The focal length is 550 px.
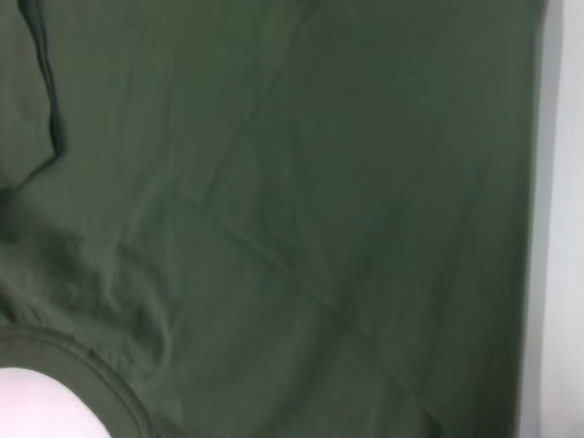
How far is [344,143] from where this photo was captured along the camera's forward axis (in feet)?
0.82

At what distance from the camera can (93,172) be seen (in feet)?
1.16

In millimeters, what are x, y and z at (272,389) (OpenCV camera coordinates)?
(-12, 78, 257)

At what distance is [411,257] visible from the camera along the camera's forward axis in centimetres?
22.6

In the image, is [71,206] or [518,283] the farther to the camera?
[71,206]

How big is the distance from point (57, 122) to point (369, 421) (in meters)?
0.29

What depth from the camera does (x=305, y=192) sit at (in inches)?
10.19

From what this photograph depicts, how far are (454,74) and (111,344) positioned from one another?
23.8 centimetres

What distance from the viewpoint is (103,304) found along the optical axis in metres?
0.33

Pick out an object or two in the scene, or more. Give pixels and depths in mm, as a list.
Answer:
- shirt (275,210): 268 mm

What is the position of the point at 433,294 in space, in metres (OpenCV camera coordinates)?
(0.054, 0.029, 0.219)

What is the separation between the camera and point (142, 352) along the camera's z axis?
309 millimetres

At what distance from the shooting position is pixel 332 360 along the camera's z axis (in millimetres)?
241

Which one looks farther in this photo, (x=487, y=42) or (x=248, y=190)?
(x=248, y=190)

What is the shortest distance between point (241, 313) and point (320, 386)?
5.5 centimetres

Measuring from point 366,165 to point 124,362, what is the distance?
0.598 ft

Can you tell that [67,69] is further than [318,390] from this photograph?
Yes

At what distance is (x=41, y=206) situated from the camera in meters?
0.38
